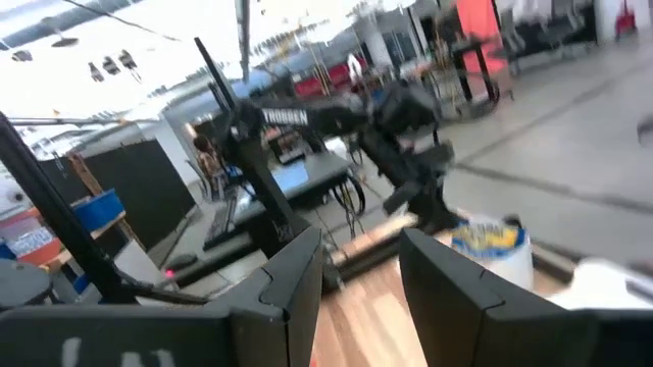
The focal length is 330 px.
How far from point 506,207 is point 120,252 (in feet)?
10.224

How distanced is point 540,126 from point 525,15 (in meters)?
3.039

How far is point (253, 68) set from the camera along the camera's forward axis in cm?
486.5

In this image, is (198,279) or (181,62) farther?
(181,62)

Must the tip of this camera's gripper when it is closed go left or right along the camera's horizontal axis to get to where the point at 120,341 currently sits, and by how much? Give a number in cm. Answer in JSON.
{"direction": "left", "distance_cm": 3.3}

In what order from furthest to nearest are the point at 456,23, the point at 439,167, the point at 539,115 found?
the point at 456,23, the point at 539,115, the point at 439,167

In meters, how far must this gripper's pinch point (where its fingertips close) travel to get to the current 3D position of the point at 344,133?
0.446

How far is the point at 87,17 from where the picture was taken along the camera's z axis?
3228 millimetres

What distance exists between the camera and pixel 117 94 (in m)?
4.245

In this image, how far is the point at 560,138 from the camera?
9.897 ft

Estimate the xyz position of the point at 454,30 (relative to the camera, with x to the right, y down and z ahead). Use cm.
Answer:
(192.2, -243.8, 506.4)

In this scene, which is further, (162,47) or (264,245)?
(162,47)

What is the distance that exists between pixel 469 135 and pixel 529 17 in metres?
2.897

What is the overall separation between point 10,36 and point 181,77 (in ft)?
5.658

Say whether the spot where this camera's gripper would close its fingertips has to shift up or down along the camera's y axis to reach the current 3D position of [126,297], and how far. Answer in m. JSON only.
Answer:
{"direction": "down", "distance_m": 0.208}

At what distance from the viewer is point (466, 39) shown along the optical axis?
5.130 metres

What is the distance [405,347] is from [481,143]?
141.31 inches

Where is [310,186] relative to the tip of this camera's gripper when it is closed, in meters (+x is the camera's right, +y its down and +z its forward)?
(-0.081, -0.022, 1.054)

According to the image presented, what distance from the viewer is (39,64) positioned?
12.169 ft

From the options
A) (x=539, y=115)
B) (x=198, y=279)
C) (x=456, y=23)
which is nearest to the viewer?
(x=198, y=279)

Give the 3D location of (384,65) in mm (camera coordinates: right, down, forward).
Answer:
(865, -1963, 5304)

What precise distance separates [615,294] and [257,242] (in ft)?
3.283

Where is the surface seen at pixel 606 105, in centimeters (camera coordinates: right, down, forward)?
(276.9, -82.1, 326.1)

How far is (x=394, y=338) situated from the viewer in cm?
55.8

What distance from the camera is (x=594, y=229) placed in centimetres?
181.0

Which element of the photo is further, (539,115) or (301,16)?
(301,16)

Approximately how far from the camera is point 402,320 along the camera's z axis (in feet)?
1.932
